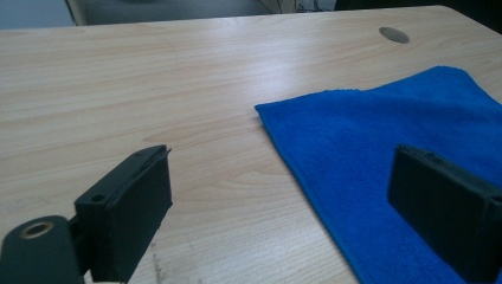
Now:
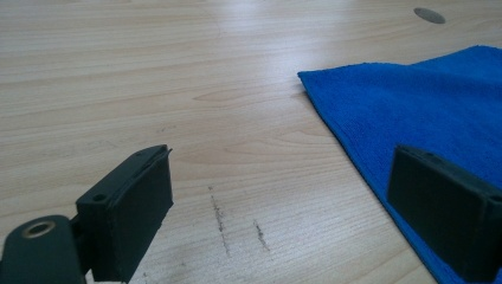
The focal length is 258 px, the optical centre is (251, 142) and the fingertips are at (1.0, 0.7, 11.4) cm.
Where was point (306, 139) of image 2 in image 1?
[262, 179]
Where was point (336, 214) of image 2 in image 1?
[290, 266]
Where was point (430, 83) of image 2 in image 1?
[392, 108]
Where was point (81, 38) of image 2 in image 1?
[23, 76]
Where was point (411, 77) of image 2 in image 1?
[373, 103]
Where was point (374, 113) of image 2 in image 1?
[334, 145]
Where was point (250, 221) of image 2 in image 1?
[194, 282]
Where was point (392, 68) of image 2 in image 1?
[354, 94]
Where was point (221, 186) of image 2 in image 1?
[165, 241]
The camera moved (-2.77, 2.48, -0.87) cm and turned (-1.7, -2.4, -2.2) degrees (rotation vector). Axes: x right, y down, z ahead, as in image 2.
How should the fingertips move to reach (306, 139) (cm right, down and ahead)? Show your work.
Match in image 1: (262, 179)
Lens distortion: small
With the camera's turn undone = (262, 179) rotated by (1.7, 2.4, 2.2) degrees = (272, 172)
Parallax in x = 272 − 306 = -34 px
Pixels from centre = 272 − 251 = 21 px
Depth = (focal length × move right − pixels from centre × move ahead) ÷ parallax = (258 × (-2.77) − 21 × (-0.87)) ÷ (-34) = (-714.66 − (-18.27)) ÷ (-34) = -696.39 ÷ (-34) = 20.5 cm
Right of the camera = (x − centre x) × depth ÷ focal length = (306 − 251) × 20.5 ÷ 258 = 4.4 cm
Down from the camera = (y − centre y) × depth ÷ focal length = (139 − 142) × 20.5 ÷ 258 = -0.2 cm
Offset = (right, down, depth) − fingertips = (4.4, -0.2, 20.5) − (1.0, 0.7, 11.4) = (3.4, -0.9, 9.1) cm
Between the fingers? no
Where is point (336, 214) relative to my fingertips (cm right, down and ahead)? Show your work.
Match in image 1: (290, 266)
Lens distortion: small
With the camera's turn undone = (290, 266) rotated by (1.7, 2.4, 2.2) degrees = (296, 259)
Parallax in y = 259 − 214 = 45 px
Pixels from centre = 259 − 142 = 117 px
Depth = (focal length × move down − pixels from centre × move ahead) ÷ parallax = (258 × 2.48 − 117 × (-0.87)) ÷ 45 = (639.84 − (-101.79)) ÷ 45 = 741.63 ÷ 45 = 16.5 cm
Right of the camera = (x − centre x) × depth ÷ focal length = (336 − 251) × 16.5 ÷ 258 = 5.4 cm
Down from the camera = (y − centre y) × depth ÷ focal length = (214 − 142) × 16.5 ÷ 258 = 4.6 cm
Offset = (right, down, depth) − fingertips = (5.4, 4.6, 16.5) − (1.0, 0.7, 11.4) = (4.4, 3.9, 5.1) cm
Between the fingers? no
